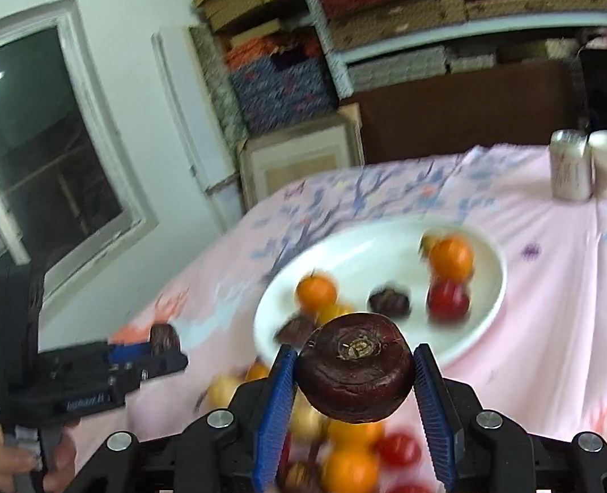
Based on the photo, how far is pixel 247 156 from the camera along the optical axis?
1653 mm

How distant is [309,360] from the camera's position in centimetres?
11.0

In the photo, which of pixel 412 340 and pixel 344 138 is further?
pixel 344 138

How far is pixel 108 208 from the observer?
1.37m

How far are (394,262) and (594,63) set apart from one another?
998mm

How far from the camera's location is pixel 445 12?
94.1cm

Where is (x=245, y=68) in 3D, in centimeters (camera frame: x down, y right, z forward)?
(-89.1, -31.9, 158.5)

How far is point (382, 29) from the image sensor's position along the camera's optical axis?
1090mm

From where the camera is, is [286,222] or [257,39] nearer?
[286,222]

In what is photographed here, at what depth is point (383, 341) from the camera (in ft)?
0.36

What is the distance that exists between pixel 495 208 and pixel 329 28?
1.13 meters

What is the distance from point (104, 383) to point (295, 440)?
0.15m

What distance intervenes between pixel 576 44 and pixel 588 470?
4.668 feet

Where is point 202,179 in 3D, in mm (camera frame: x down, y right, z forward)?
(-316, -488, 1601)

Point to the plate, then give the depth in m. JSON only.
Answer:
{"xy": [472, 333], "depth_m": 0.229}

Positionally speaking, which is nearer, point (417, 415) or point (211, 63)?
point (417, 415)

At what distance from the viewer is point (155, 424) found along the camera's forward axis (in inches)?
12.22

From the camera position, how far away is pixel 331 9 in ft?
3.52
